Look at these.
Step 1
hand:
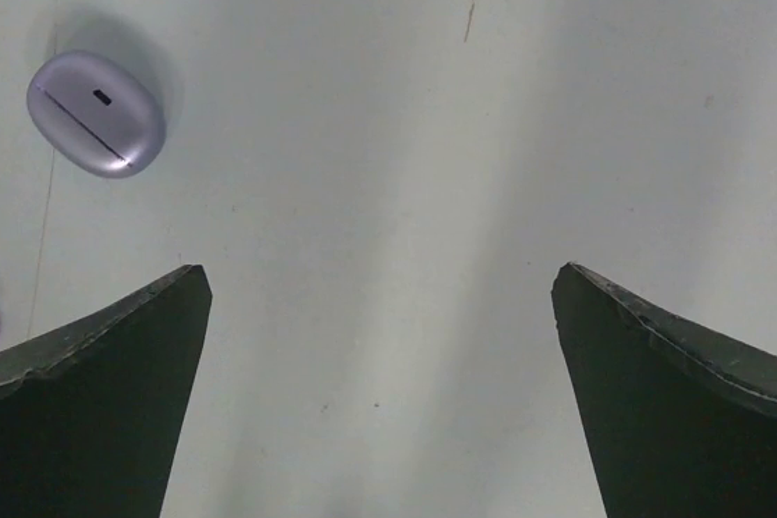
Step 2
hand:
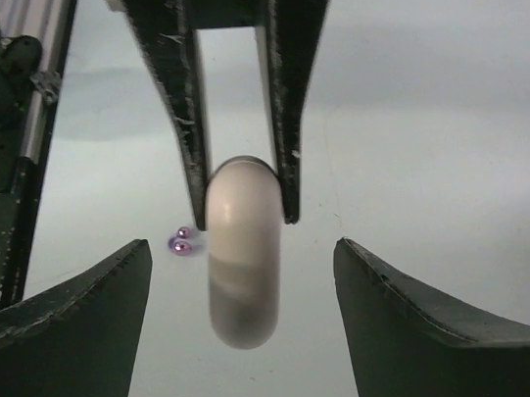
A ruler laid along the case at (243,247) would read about 63 millimetres.
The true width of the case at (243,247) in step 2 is 22 millimetres.
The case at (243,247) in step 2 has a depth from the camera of 127 millimetres.
